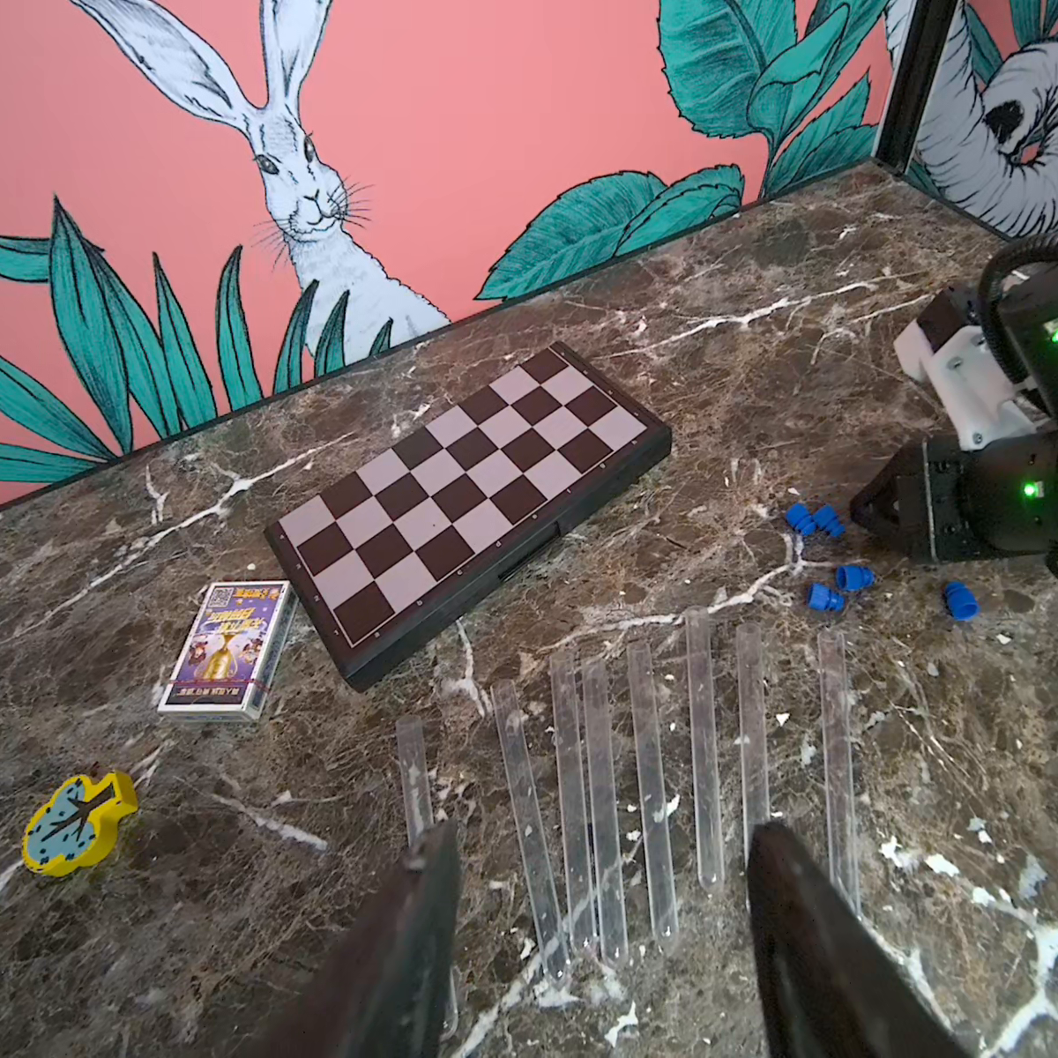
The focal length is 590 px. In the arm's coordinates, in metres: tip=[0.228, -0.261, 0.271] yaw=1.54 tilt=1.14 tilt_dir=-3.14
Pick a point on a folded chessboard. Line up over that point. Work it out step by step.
Folded chessboard: at (465, 499)
Going straight down, the gripper lands at: (628, 958)
Error right in the picture ≈ -0.109 m
Error up in the picture ≈ 0.258 m
Picture right, in the arm's axes = (cos(yaw), sin(yaw)) = (cos(1.54), sin(1.54)) = (0.031, 1.000)
Picture up, in the arm's axes = (-sin(yaw), cos(yaw)) = (-1.000, 0.031)
Move = error right × picture right + error up × picture up = -0.109 × (0.031, 1.000) + 0.258 × (-1.000, 0.031) = (-0.261, -0.101) m
Target = tip + move = (0.228, -0.261) + (-0.261, -0.101) = (-0.033, -0.362) m
Distance to move = √((-0.261)² + (-0.101)²) = 0.280 m
Lined up already (within 0.02 m)? 0.280 ≥ 0.02, so no
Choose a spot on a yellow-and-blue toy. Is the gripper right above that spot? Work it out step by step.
Yellow-and-blue toy: at (78, 825)
Going straight down, the gripper lands at: (628, 958)
Error right in the picture ≈ -0.317 m
Error up in the picture ≈ 0.060 m
Picture right, in the arm's axes = (cos(yaw), sin(yaw)) = (cos(1.54), sin(1.54)) = (0.031, 1.000)
Picture up, in the arm's axes = (-sin(yaw), cos(yaw)) = (-1.000, 0.031)
Move = error right × picture right + error up × picture up = -0.317 × (0.031, 1.000) + 0.060 × (-1.000, 0.031) = (-0.070, -0.315) m
Target = tip + move = (0.228, -0.261) + (-0.070, -0.315) = (0.158, -0.576) m
Distance to move = √((-0.070)² + (-0.315)²) = 0.323 m
Lined up (within 0.02 m)? 0.323 ≥ 0.02, so no
